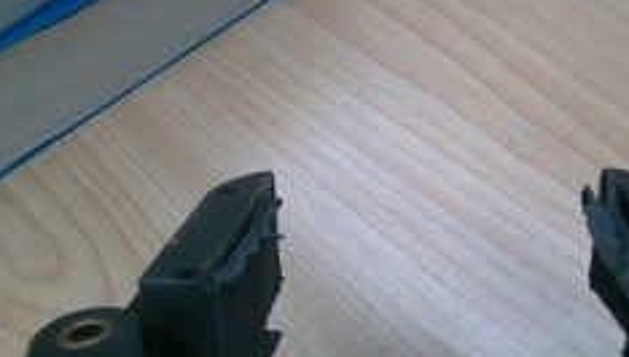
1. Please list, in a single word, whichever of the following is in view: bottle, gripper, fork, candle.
Gripper
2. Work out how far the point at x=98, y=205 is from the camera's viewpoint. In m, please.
0.142 m
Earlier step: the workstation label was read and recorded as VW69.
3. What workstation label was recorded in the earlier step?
The recorded workstation label was VW69.
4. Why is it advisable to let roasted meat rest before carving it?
Resting helps the meat retain more of its juices when it is carved.
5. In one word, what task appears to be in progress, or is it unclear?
Unclear
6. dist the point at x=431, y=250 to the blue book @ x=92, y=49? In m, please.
0.092 m
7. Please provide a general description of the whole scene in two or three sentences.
Two dark, worn gripper fingers extend into view above a light surface with a wood-grain pattern. In the upper left corner is part of a pale object with blue edges that resembles a book. The area between the fingers is empty.
